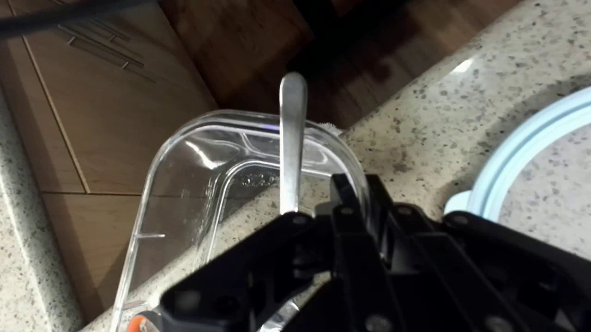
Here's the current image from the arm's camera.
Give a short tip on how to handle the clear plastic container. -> Grip it gently by its sides and keep it level so that nothing inside tips out.
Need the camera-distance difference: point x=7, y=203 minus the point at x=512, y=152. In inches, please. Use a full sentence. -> From the camera, point x=7, y=203 is more distant than the point at x=512, y=152 by 6.7 inches.
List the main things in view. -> Clear container, metal utensil, pale-blue-rimmed round object, speckled countertop, wooden cabinets, black gripper
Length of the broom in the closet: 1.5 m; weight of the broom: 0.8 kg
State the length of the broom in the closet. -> 1.5 m
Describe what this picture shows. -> A black gripper reaches over a clear plastic container with a metal utensil at it, on a speckled countertop near wooden cabinets.
